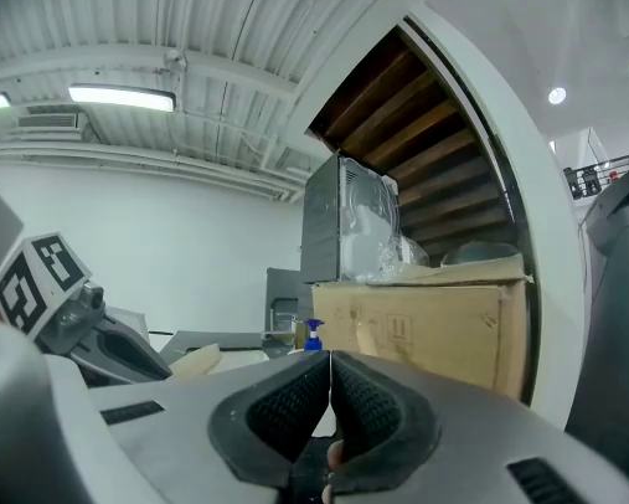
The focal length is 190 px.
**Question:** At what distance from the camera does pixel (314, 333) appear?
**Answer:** Close to 30.1 cm.

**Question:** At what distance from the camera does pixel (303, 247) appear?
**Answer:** Close to 141.2 cm.

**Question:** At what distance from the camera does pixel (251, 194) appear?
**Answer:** Close to 290.2 cm.

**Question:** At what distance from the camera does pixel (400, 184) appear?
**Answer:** Close to 185.4 cm.

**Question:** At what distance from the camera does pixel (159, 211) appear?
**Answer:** Close to 223.4 cm.

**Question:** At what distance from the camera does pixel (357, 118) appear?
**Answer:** Close to 161.0 cm.

